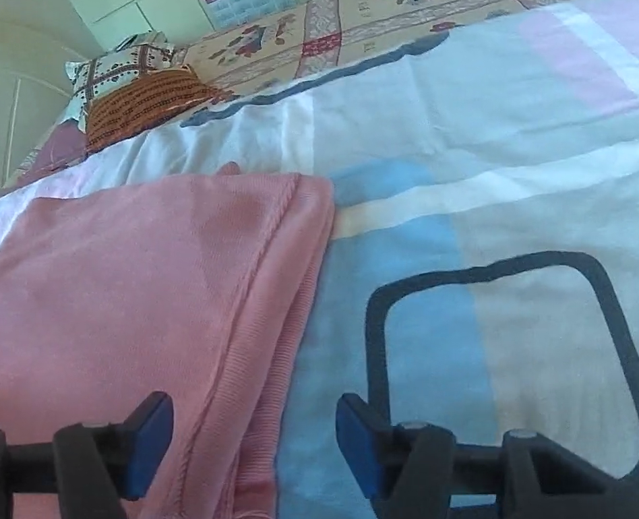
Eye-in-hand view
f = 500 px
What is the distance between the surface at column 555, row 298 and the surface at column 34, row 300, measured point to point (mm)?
about 286 mm
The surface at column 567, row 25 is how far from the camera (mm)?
about 314 mm
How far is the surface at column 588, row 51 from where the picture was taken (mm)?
about 285 mm
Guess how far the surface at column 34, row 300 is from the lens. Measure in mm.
about 277 mm
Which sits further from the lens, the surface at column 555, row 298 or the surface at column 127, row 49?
the surface at column 127, row 49
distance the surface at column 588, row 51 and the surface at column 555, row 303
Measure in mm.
about 210 mm
